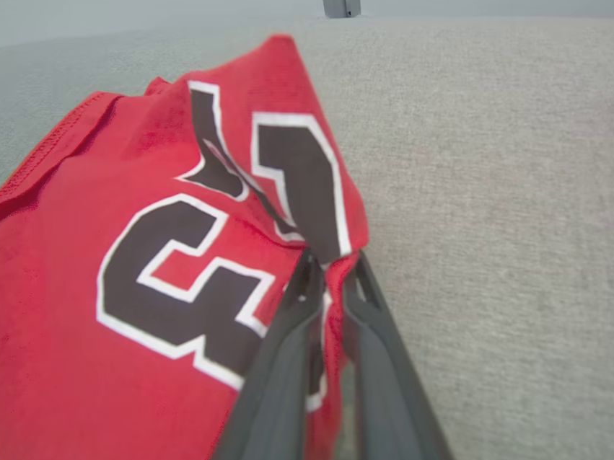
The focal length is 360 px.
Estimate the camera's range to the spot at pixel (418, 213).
16.0 centimeters.
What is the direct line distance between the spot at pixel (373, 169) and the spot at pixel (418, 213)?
3.7 centimeters.
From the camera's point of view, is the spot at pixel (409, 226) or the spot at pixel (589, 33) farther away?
The spot at pixel (589, 33).
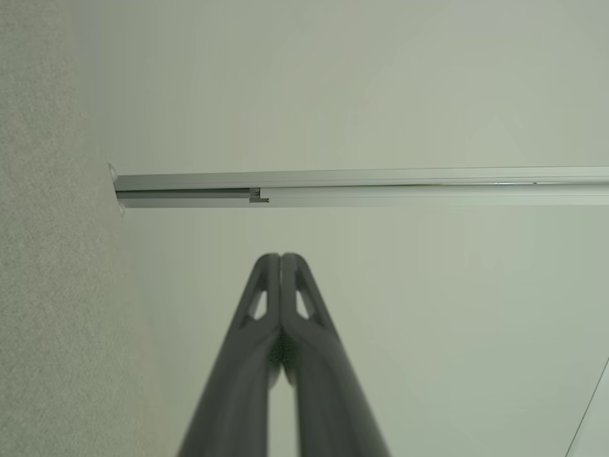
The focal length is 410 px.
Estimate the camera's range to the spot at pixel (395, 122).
68.7 centimeters.
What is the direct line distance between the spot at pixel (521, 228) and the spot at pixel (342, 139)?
39.3 centimeters.
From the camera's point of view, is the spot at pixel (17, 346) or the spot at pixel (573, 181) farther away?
The spot at pixel (573, 181).
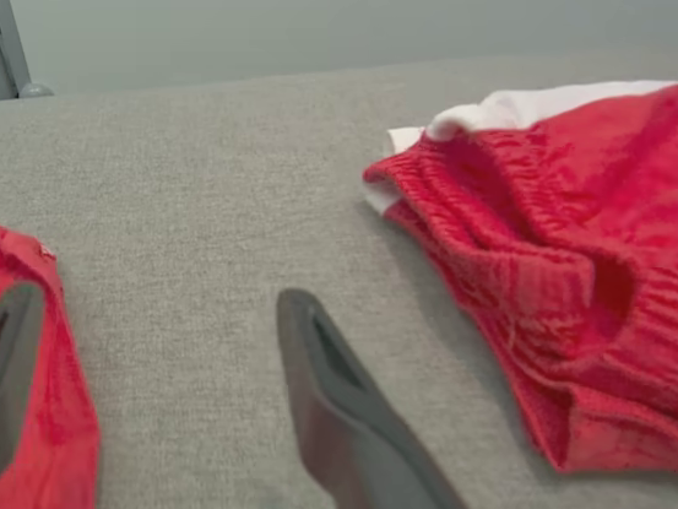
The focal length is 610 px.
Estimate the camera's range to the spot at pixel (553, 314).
15.4 centimeters.
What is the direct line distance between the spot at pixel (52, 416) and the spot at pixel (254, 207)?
11.5 centimeters.
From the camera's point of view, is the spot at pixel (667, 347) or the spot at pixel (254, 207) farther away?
The spot at pixel (254, 207).
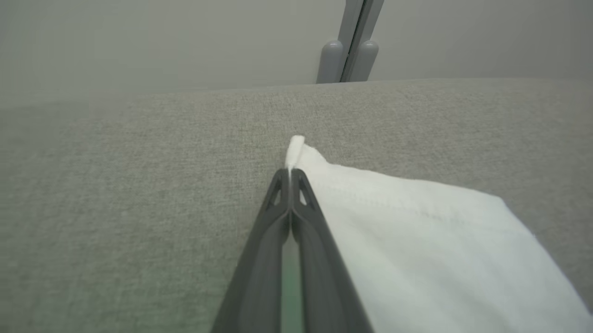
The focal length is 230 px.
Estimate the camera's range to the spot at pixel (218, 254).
10.0 centimeters.
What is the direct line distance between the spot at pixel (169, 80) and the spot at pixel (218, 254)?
48.2 centimeters.
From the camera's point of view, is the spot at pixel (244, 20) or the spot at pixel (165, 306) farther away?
The spot at pixel (244, 20).
